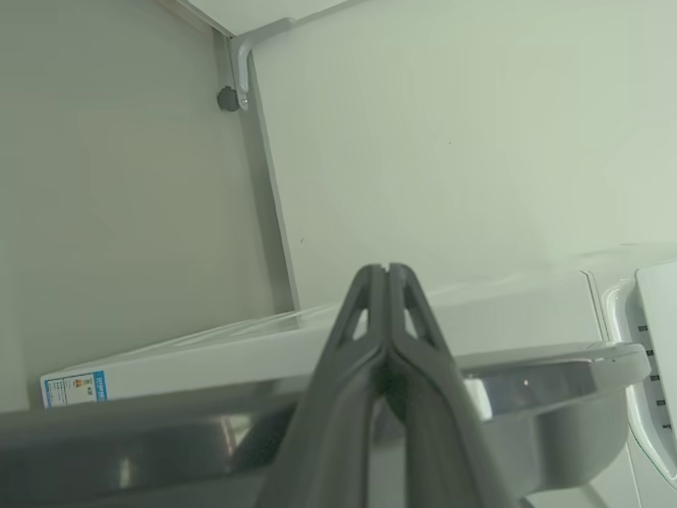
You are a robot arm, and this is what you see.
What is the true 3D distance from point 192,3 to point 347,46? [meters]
Close to 0.363 meters.
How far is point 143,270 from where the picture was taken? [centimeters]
92.0 centimeters or so.
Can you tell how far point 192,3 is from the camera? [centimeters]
Close to 110.0 centimeters.
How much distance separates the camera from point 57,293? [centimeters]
The camera is 75.9 centimeters from point 57,293.
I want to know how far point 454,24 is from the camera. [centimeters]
Point 454,24 sits about 105.5 centimeters away.
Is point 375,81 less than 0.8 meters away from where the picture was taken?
No
